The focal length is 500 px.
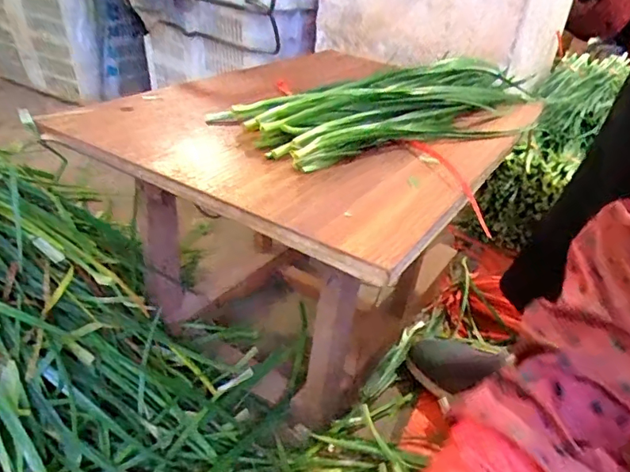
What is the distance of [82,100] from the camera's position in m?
1.25

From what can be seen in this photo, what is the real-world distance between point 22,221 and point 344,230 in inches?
11.93

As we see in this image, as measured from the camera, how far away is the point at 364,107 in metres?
0.54

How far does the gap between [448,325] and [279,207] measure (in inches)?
17.35

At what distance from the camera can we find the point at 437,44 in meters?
0.89

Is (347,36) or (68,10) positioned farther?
(68,10)

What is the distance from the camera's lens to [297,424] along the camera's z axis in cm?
54.6

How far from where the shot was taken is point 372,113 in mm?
535

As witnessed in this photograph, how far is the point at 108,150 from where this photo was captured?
1.463 feet

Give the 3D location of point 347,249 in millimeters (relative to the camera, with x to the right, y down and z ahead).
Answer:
(23, 10, 353)

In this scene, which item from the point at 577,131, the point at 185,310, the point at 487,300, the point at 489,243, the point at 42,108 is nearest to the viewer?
the point at 185,310

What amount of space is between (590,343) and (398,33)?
738mm

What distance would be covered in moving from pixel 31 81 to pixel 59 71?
11.1cm

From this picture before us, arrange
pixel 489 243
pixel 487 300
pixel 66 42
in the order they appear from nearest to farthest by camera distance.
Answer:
pixel 487 300 < pixel 489 243 < pixel 66 42

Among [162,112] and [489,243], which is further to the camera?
[489,243]

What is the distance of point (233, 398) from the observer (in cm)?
57.9

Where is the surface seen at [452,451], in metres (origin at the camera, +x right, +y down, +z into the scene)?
(0.081, 0.127, 0.293)

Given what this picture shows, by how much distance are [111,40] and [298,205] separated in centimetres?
100.2

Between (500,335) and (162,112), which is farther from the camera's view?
(500,335)

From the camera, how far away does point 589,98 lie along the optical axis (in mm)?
1079

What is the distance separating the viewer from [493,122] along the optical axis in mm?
630

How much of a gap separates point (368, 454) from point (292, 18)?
799 millimetres

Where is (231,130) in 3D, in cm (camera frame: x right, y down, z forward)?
(-8.4, -10.7, 51.4)
